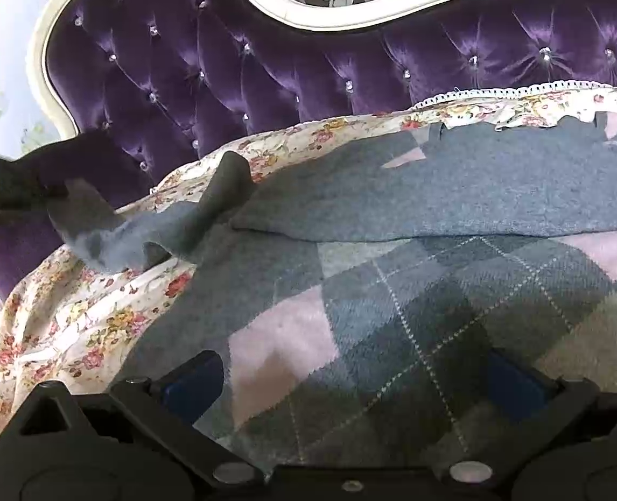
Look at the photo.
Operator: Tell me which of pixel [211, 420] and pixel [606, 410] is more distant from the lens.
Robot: pixel [211, 420]
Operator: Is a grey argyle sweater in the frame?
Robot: yes
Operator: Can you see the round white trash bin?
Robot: no
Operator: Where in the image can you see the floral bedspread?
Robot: [97, 318]
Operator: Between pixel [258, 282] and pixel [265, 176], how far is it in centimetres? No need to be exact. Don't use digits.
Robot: twenty-three centimetres
